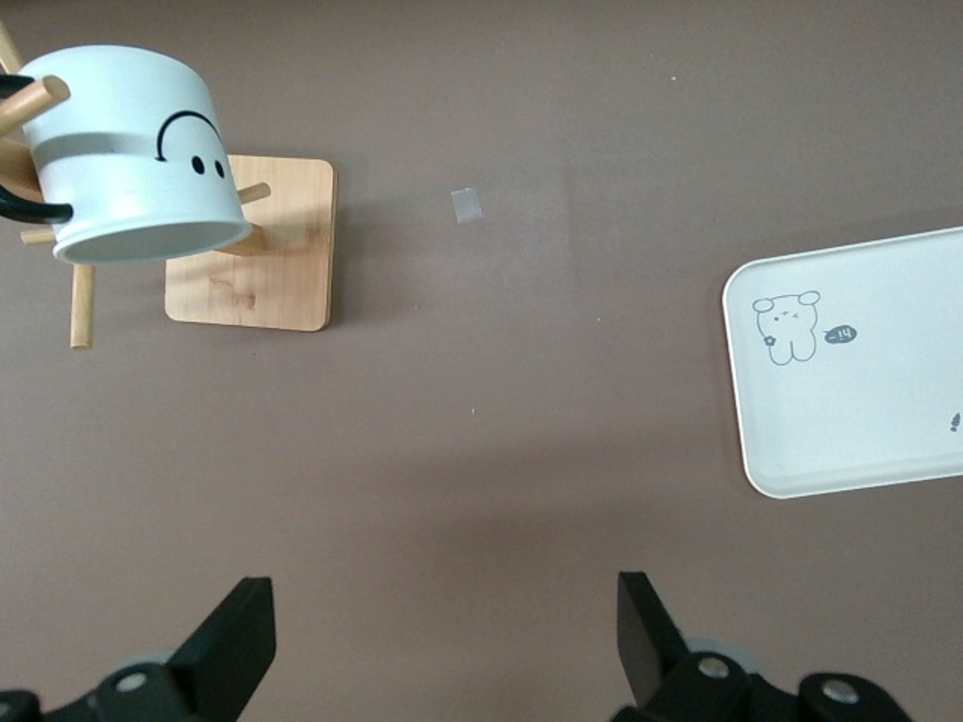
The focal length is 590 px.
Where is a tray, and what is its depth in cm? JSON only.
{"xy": [847, 334], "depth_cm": 52.4}
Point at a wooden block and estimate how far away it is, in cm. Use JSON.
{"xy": [279, 286], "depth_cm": 55.5}
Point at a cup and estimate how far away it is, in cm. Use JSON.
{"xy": [128, 154], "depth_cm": 27.0}
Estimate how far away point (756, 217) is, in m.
0.525
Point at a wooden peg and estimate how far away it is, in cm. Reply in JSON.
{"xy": [82, 301], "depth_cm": 32.4}
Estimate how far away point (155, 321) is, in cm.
57.5
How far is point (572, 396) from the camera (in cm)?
54.8
